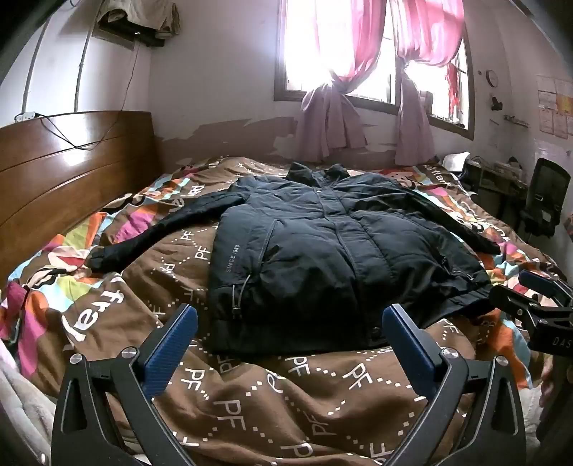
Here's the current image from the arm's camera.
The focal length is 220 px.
dark navy padded jacket pixel	<322, 247>
depth at point <346, 211>	49.7 centimetres
the bed cover at <250, 394> depth estimate	15.4 centimetres
